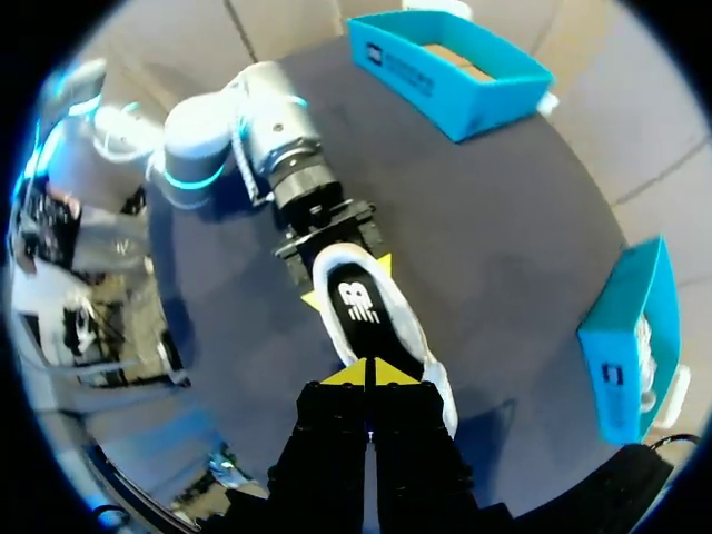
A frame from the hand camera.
More than 20 centimetres between the camera and the spot at (556,253)? True or false? true
So how far away from us is the spot at (487,419) in this picture in centimeters? Approximately 28 centimetres.
Is the spot at (385,233) further away from the camera than the spot at (355,288)? True or false? true
Between the spot at (355,288) and the spot at (205,392), what's the distance in centimeters? Roughly 33 centimetres.
How far away does the spot at (215,329) sit from the point where this was shot in centimeters? Approximately 31 centimetres.
In this picture, how far from the camera is the spot at (205,392) in centimeters? That's 30 centimetres.
Any idea how far the spot at (556,253) is from the spot at (417,238) in centimeters? Roughly 26 centimetres.
How far back from the lens is the spot at (417,238) in centimeters? 33 centimetres from the camera.
